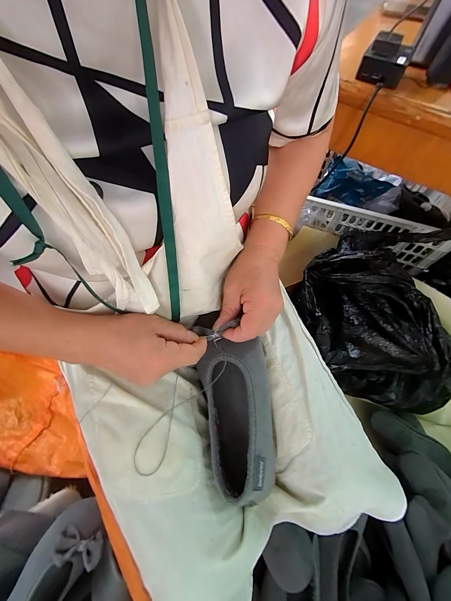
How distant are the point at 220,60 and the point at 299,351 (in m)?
0.30

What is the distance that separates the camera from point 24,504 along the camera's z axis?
0.45 meters

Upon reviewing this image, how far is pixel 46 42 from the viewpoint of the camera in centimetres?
11.6

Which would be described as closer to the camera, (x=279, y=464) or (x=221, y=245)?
(x=221, y=245)

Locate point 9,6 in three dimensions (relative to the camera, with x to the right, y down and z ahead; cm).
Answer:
(-9.2, -12.6, 10.4)

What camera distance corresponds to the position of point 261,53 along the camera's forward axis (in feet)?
0.50

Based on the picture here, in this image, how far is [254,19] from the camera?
142 millimetres

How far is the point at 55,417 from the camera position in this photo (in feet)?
1.70

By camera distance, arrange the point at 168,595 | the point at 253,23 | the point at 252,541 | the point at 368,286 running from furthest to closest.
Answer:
the point at 368,286 → the point at 252,541 → the point at 168,595 → the point at 253,23

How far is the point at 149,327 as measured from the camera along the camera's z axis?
0.848 ft

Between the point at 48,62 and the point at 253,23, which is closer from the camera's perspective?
the point at 48,62

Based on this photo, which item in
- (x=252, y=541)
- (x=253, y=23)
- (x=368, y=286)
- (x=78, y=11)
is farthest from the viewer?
(x=368, y=286)

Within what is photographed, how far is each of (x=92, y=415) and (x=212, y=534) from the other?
186mm

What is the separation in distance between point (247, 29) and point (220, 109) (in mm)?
43

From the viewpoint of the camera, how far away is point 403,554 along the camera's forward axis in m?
0.45

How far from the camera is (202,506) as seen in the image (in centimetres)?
25.8

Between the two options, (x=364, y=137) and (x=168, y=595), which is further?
(x=364, y=137)

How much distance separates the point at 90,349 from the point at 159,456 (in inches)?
5.50

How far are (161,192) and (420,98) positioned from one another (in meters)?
0.50

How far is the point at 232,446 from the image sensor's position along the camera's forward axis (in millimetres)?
316

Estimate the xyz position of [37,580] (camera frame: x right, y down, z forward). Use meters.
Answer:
(-0.272, 0.405, 0.352)

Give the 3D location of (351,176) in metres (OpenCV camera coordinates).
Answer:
(0.370, -0.366, 0.716)

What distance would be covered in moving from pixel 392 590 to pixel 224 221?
0.72 metres
